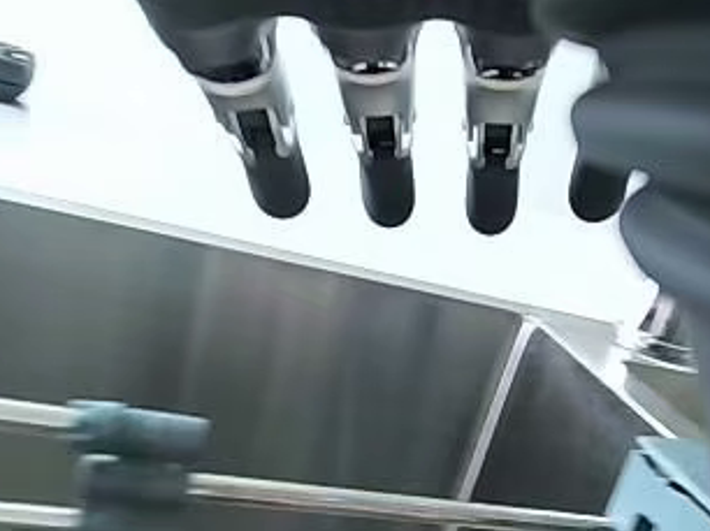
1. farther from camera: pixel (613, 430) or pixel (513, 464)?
Pixel (513, 464)
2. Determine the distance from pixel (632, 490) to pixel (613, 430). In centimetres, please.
7.2 cm
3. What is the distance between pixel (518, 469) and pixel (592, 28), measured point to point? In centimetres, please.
37.8 cm
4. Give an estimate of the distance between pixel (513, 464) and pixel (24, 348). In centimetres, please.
25.9 cm
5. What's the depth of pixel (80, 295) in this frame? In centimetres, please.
37.3 cm
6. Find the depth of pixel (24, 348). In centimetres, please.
37.1 cm
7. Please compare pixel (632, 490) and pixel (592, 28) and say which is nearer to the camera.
Pixel (592, 28)
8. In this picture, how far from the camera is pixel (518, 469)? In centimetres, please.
40.6 cm
